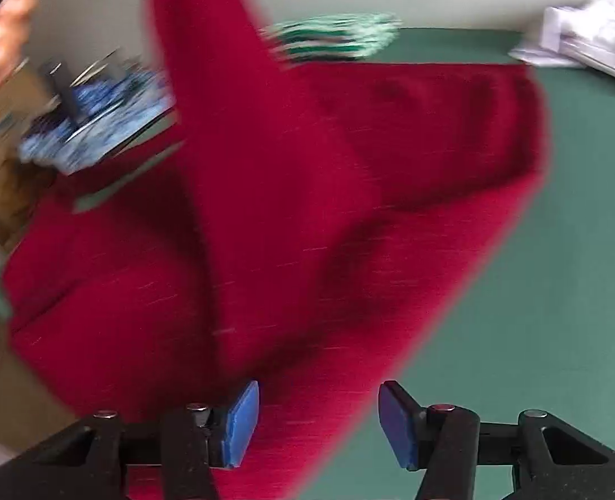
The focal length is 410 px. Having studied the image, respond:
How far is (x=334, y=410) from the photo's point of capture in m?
0.21

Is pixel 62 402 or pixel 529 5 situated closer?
pixel 62 402

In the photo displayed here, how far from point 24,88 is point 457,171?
1.52 m

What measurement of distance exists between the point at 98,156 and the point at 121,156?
0.607 ft

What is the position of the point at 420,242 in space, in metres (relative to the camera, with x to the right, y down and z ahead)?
(0.075, -0.006, 0.278)

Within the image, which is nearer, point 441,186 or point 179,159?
point 441,186

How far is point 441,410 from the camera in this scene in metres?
0.09

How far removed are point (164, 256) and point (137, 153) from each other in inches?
10.60

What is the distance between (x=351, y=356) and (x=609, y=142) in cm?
31.0

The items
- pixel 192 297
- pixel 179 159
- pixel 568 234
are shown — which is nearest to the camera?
pixel 568 234

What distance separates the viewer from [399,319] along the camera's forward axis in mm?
243

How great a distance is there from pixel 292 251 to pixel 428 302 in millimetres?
102

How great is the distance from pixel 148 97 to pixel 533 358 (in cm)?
91.1

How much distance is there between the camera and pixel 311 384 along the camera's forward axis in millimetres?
223

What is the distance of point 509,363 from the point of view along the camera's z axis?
0.670 ft

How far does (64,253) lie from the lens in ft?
1.38

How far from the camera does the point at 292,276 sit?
11.21 inches

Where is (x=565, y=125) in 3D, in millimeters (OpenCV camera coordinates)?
(248, -127, 345)

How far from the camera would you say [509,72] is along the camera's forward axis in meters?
0.44

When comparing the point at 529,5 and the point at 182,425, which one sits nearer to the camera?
the point at 182,425

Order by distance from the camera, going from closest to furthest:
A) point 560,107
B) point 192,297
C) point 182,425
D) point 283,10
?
point 182,425 < point 192,297 < point 560,107 < point 283,10

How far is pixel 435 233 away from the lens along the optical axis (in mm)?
280

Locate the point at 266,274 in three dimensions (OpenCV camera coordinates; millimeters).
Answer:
(-28, 17, 291)
